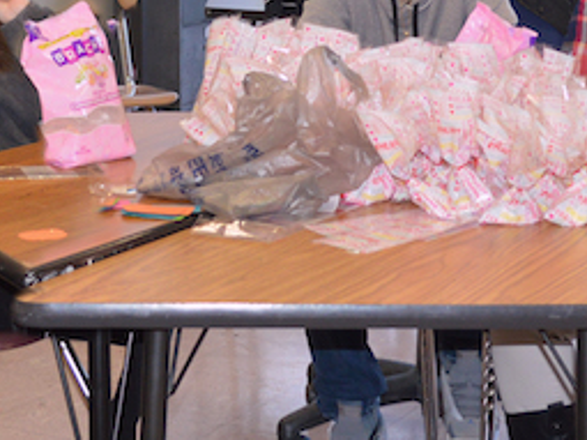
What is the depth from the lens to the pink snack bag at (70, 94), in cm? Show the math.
Opposite edges: (61, 12), (98, 163)
Real size parallel to the image plane ≈ 24.1 cm
Size in pixels = √((98 - 61)² + (163 - 12)²) = 155 px
Focal length ≈ 1350 px
Distance = focal length · real size / size in pixels = 1350 · 24.1 / 155 = 209.9 cm
